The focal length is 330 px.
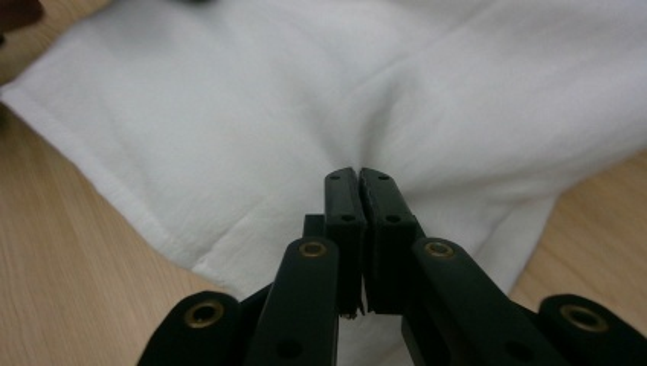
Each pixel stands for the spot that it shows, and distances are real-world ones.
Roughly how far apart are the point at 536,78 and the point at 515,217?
0.059 meters

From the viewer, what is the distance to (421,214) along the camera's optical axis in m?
0.133

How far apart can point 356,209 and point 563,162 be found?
0.093m

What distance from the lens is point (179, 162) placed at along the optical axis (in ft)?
0.484

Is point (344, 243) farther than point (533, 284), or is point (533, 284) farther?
point (533, 284)

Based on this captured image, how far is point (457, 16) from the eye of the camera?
0.502 ft

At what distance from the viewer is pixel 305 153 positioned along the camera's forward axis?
5.59 inches

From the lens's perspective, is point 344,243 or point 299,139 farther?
point 299,139

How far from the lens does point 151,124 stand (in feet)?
0.521

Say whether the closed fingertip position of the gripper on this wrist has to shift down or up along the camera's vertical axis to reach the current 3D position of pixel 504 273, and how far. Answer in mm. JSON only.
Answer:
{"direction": "down", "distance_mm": 29}

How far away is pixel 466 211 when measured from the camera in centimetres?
13.4

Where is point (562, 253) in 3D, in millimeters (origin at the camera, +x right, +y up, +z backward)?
(110, -33, -151)

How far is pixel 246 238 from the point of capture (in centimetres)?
13.2

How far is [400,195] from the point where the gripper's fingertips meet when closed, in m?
0.027

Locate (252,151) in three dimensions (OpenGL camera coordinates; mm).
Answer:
(-31, 14, -147)

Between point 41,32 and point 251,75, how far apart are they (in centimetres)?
22.4

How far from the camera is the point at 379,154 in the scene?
0.140m

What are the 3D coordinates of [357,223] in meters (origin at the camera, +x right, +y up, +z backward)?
(0.008, -0.009, -0.076)

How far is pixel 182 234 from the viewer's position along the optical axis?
133 mm

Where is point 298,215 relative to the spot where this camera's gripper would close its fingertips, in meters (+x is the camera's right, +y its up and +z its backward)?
(-0.019, -0.007, -0.020)

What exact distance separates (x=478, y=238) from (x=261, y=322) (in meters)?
0.107

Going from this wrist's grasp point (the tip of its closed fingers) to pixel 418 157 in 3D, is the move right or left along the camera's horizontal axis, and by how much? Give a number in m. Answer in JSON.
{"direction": "right", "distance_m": 0.029}

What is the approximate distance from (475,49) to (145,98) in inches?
6.21

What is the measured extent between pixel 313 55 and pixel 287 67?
14mm

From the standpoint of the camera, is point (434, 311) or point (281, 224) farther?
point (281, 224)
